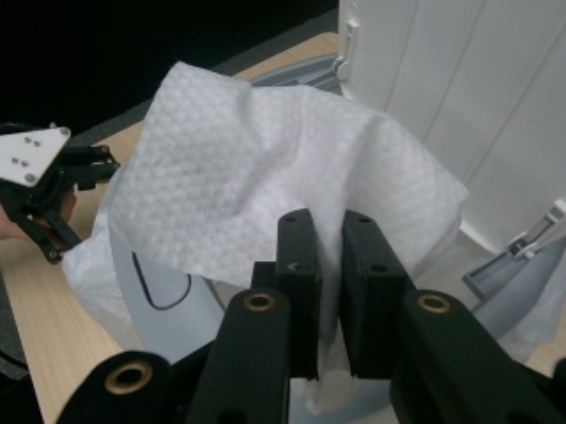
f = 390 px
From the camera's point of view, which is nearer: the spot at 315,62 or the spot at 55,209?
The spot at 315,62
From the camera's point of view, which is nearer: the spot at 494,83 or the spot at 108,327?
The spot at 494,83
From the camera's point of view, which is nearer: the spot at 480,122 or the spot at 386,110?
The spot at 480,122
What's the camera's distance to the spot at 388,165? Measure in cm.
Approximately 13.4 cm
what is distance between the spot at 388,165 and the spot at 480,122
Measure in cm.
Approximately 6.3 cm
